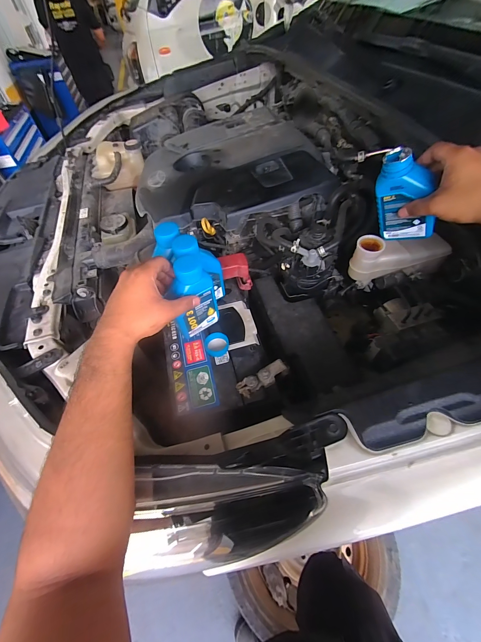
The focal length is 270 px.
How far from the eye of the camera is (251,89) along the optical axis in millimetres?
1191

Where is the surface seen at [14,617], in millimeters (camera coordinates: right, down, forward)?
(-173, 227, 200)

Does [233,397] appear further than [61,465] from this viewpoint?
Yes

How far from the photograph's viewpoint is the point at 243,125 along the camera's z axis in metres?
0.770

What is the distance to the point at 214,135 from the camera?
764 millimetres

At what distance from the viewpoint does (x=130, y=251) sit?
1.996 feet

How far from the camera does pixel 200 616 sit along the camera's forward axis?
98.8 centimetres

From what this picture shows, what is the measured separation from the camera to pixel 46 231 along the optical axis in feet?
2.311

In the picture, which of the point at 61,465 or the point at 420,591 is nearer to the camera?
the point at 61,465

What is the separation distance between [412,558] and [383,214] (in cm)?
136.2

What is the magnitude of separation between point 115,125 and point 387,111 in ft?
3.380

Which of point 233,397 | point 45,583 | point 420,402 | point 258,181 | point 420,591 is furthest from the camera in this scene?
point 420,591

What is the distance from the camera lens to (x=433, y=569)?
102.7 centimetres

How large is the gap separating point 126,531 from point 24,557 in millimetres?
79

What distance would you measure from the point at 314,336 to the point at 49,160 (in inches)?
44.89

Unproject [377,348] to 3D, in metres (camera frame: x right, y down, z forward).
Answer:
(0.244, 0.050, 0.478)

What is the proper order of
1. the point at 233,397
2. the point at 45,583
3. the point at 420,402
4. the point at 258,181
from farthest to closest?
the point at 258,181 > the point at 233,397 > the point at 420,402 > the point at 45,583

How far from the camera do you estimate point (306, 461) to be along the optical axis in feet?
0.932

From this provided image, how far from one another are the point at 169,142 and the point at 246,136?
0.252 meters

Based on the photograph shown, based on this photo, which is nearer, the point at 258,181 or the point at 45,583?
the point at 45,583

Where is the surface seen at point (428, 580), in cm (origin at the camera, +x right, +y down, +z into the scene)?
(71.7, 98.8, 100.8)

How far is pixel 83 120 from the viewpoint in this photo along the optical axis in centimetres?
105.6

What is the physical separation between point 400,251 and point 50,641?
65.4cm
